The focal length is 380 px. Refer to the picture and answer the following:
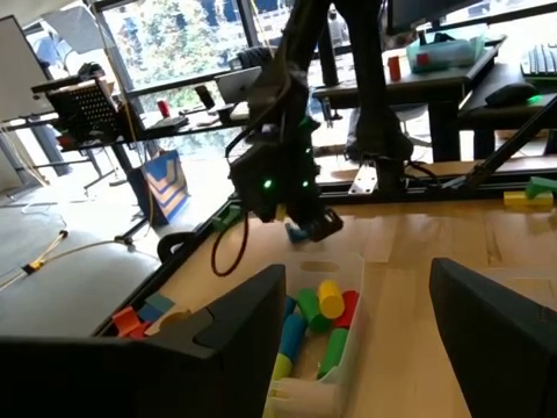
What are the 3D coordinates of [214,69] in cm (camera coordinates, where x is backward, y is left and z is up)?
(-355.6, 58.9, 129.8)

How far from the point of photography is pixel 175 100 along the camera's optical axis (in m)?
3.651

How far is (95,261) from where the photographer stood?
290.5 cm

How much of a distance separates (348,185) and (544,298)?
457mm

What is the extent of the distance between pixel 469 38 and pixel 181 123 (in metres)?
1.796

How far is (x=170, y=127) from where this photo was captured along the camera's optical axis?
236.2 centimetres

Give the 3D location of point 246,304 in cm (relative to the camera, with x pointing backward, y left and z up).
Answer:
(-7.4, 0.6, -1.9)

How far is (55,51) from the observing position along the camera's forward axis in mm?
3385

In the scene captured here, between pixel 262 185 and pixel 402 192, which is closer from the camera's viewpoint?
pixel 262 185

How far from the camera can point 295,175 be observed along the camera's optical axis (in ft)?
1.792

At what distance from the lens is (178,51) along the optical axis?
3.568 m

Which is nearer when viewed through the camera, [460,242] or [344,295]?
[344,295]

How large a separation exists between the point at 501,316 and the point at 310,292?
453 millimetres

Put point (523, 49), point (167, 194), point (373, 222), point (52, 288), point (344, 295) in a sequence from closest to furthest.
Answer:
point (344, 295) → point (373, 222) → point (523, 49) → point (52, 288) → point (167, 194)

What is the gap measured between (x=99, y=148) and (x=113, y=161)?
1.635 meters

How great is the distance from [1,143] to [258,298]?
5.393m

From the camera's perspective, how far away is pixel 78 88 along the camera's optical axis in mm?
2392

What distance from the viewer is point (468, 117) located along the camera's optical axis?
0.912 m

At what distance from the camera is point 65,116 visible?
8.314ft

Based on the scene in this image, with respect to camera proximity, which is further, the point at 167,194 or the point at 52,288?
the point at 167,194

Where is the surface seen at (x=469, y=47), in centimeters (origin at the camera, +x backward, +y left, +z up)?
(-97.2, -51.7, 43.9)

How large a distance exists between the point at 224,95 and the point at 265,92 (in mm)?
2064

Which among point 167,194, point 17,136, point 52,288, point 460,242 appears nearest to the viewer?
point 460,242
